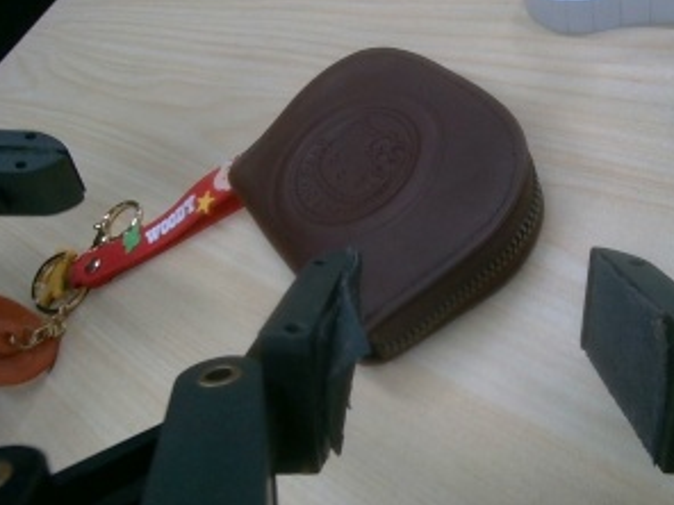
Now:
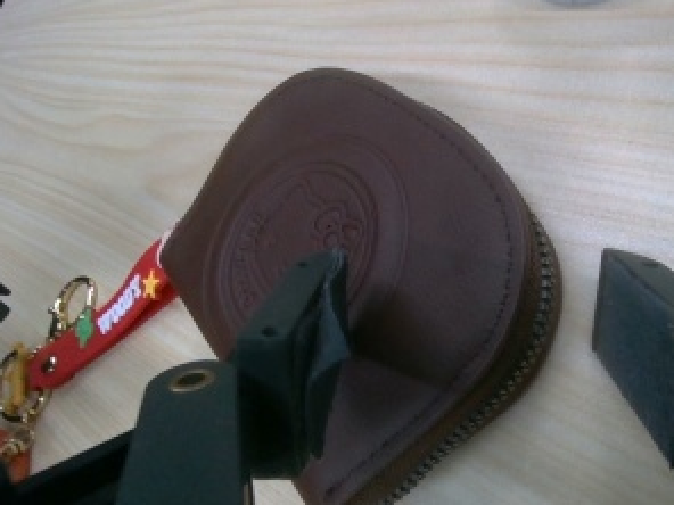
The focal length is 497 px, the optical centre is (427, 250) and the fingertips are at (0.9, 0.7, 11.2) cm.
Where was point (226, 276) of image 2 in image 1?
[292, 180]
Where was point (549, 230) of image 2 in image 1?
[540, 174]
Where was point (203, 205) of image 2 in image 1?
[272, 136]
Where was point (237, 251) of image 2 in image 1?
[303, 164]
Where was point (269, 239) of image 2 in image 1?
[330, 157]
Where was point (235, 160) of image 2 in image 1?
[304, 104]
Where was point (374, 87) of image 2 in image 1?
[426, 64]
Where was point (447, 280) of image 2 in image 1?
[467, 182]
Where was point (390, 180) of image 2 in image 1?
[432, 121]
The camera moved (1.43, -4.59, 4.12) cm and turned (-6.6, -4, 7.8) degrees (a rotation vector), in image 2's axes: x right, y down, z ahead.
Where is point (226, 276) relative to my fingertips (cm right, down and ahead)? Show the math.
Same point in image 1: (292, 180)
Lens distortion: small
Without the rotation = (292, 180) rotated by (6.6, 4, -7.8) degrees = (314, 139)
Disparity in y = 139 − 276 = -137 px
Pixels from centre = 139 − 250 = -111 px
Depth = (focal length × move down − pixels from centre × move ahead) ÷ disparity = (497 × (-4.59) − (-111) × 4.12) ÷ (-137) = (-2281.23 − (-457.32)) ÷ (-137) = -1823.91 ÷ (-137) = 13.3 cm
Right of the camera = (x − centre x) × depth ÷ focal length = (226 − 427) × 13.3 ÷ 497 = -5.4 cm
Down from the camera = (y − centre y) × depth ÷ focal length = (276 − 250) × 13.3 ÷ 497 = 0.7 cm
Offset = (right, down, depth) − fingertips = (-5.4, 0.7, 13.3) − (0.9, 0.7, 11.2) = (-6.3, 0.0, 2.1) cm
Between the fingers? no
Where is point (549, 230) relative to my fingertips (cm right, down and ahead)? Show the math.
Same point in image 1: (540, 174)
Lens distortion: small
Without the rotation = (540, 174) rotated by (6.6, 4, -7.8) degrees = (565, 94)
Disparity in y = 94 − 230 = -136 px
Pixels from centre = 94 − 250 = -156 px
Depth = (focal length × move down − pixels from centre × move ahead) ÷ disparity = (497 × (-4.59) − (-156) × 4.12) ÷ (-136) = (-2281.23 − (-642.72)) ÷ (-136) = -1638.51 ÷ (-136) = 12.0 cm
Right of the camera = (x − centre x) × depth ÷ focal length = (549 − 427) × 12.0 ÷ 497 = 2.9 cm
Down from the camera = (y − centre y) × depth ÷ focal length = (230 − 250) × 12.0 ÷ 497 = -0.5 cm
Offset = (right, down, depth) − fingertips = (2.9, -0.5, 12.0) − (0.9, 0.7, 11.2) = (2.0, -1.2, 0.8) cm
Between the fingers? maybe
